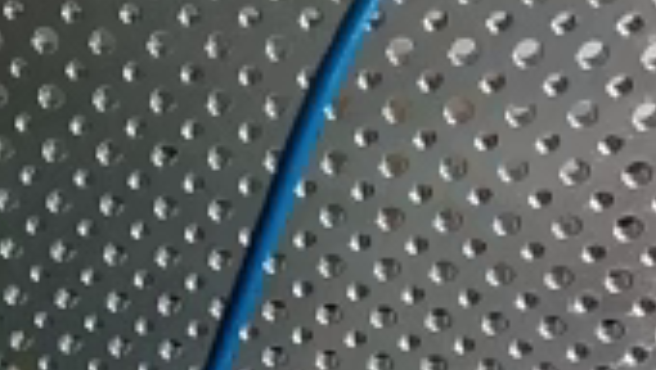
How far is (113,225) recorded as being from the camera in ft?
1.373

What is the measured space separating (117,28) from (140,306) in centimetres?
10.6

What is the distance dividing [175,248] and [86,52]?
0.078m

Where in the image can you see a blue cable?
(314, 105)

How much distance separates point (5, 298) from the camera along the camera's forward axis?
17.09 inches

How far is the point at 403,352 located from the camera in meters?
0.434

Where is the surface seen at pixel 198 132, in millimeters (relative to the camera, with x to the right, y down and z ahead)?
(-45, -18, 405)

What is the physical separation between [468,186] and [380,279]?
0.047 metres

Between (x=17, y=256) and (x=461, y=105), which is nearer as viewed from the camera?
(x=461, y=105)

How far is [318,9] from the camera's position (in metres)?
0.385

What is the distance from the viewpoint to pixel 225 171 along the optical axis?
0.409 m

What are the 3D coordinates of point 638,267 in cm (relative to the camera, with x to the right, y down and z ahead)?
(10.7, 2.9, 41.7)

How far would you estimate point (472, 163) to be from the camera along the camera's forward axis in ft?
1.325

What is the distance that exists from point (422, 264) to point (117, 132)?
118mm

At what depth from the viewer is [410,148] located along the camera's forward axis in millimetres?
403

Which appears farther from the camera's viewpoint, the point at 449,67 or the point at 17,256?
the point at 17,256

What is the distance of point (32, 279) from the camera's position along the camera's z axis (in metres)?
0.429
